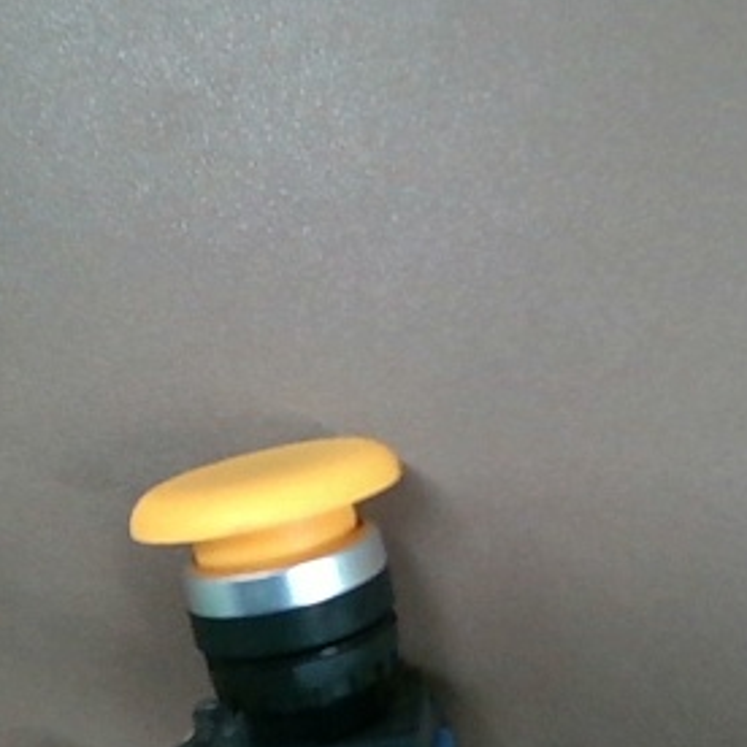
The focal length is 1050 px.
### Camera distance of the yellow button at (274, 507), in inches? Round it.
Roughly 5 in.

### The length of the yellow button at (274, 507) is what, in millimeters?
Roughly 37 mm.

